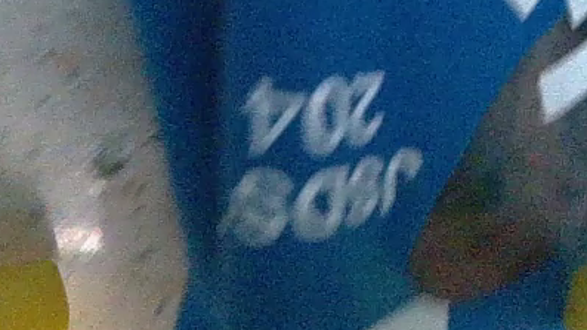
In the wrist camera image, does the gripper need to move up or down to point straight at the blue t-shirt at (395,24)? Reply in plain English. Should be up.
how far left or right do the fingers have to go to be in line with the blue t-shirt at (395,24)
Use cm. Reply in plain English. 0.9cm to the right to line up with the blue t-shirt at (395,24).
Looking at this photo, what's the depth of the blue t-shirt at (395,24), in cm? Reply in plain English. I'd estimate 6.9cm.
